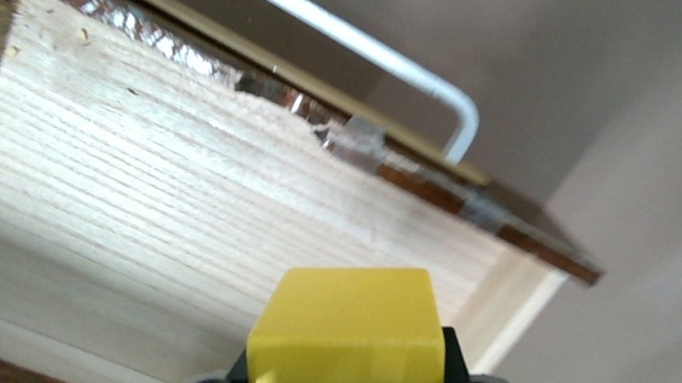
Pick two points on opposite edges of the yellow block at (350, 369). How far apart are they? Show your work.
Physical size ≈ 4.9 cm
Opposite edges: (249, 369), (443, 369)
Size in pixels = 443 − 249 = 194 px
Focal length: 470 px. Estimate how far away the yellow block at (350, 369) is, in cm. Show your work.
Depth = focal length × physical size ÷ size in pixels = 470 × 4.9 ÷ 194 = 11.9 cm
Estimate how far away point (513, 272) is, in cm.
26.6
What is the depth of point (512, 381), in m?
0.481
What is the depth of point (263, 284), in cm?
29.4
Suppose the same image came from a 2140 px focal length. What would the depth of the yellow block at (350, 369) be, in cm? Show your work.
Depth = focal length × physical size ÷ size in pixels = 2140 × 4.9 ÷ 194 = 54.1 cm
